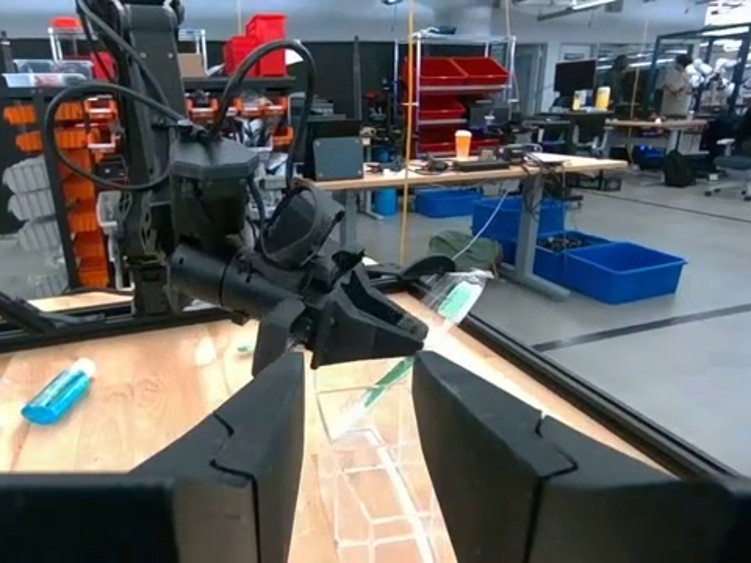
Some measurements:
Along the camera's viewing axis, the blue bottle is 49 cm out.
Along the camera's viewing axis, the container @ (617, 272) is 267 cm out.
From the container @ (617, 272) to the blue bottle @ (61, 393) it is 289 cm.
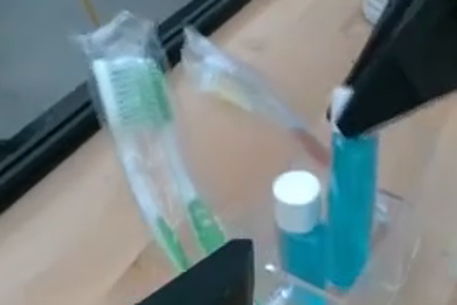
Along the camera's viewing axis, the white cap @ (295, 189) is 25 cm out.
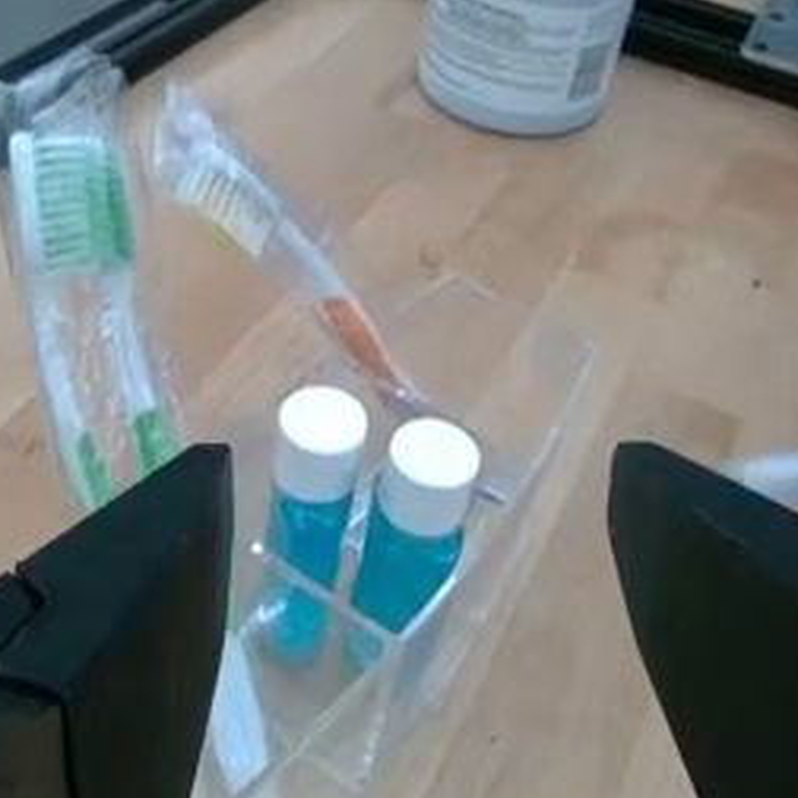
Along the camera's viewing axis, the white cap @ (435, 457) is 24 cm out.
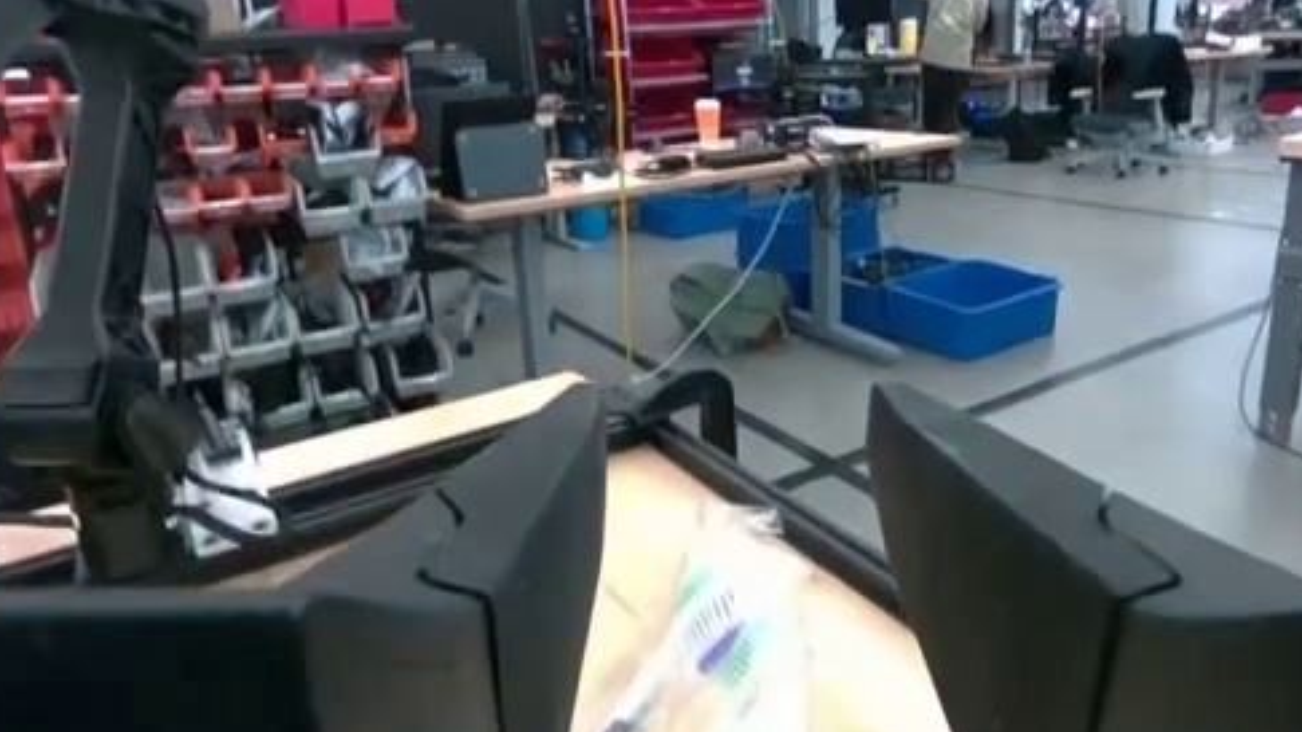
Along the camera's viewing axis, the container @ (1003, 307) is 295 cm out.
